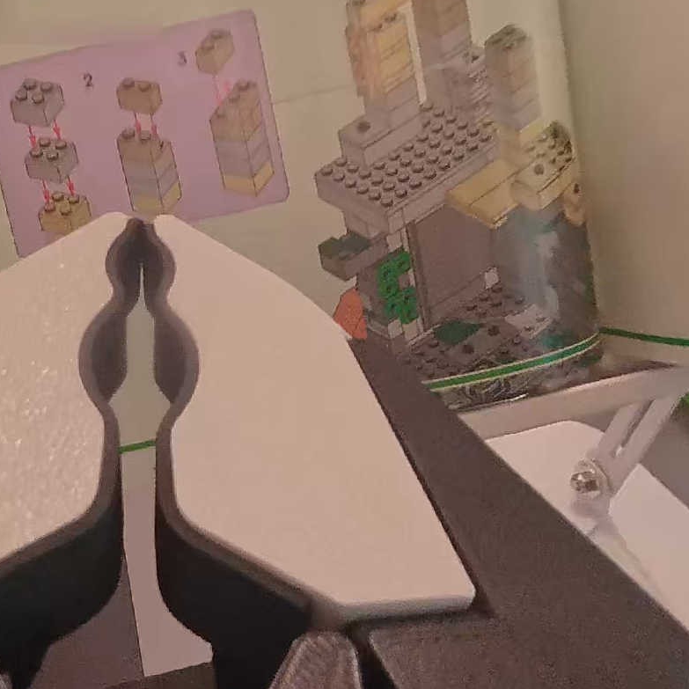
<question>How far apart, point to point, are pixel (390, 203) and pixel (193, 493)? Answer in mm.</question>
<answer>The distance is about 168 millimetres.</answer>
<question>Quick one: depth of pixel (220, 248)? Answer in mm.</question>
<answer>I'd estimate 112 millimetres.</answer>
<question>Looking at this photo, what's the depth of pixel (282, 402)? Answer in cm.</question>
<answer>About 8.7 centimetres.</answer>
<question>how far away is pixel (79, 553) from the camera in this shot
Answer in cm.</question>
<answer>Approximately 6.7 centimetres.</answer>
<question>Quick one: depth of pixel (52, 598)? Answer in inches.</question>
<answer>It's roughly 2.6 inches from the lens.</answer>
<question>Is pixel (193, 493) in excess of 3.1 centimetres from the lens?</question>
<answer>yes</answer>
